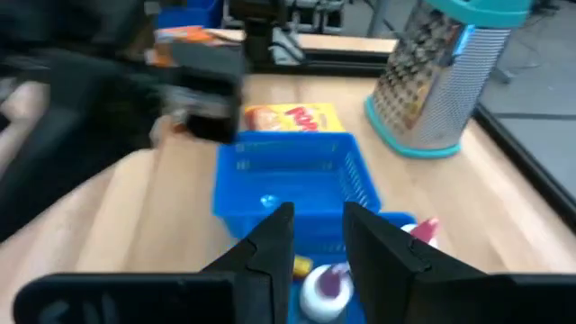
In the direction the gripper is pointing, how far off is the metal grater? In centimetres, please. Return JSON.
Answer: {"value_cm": 25.6}
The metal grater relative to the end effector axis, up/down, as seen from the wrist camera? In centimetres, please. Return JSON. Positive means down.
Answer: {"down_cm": -5.2}
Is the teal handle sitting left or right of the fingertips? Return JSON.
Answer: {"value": "right"}
